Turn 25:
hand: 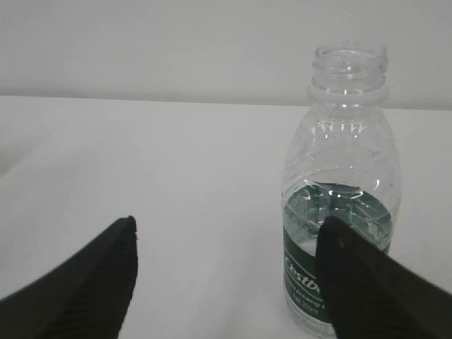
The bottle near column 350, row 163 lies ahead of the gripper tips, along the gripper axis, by 8.6 inches.
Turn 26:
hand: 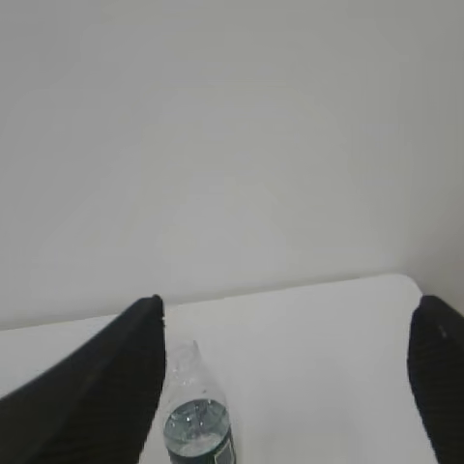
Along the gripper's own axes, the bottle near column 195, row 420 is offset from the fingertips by 2.7 inches to the left, 9.5 inches down and 7.4 inches forward.
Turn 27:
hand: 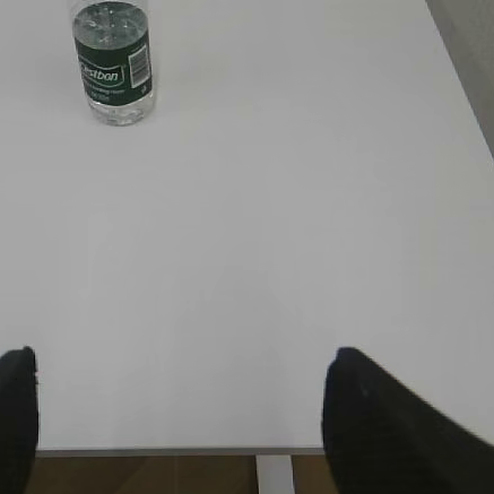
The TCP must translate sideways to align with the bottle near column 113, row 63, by 1.6 inches to the left.
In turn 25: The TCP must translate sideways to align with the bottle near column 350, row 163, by 5.3 inches to the right.
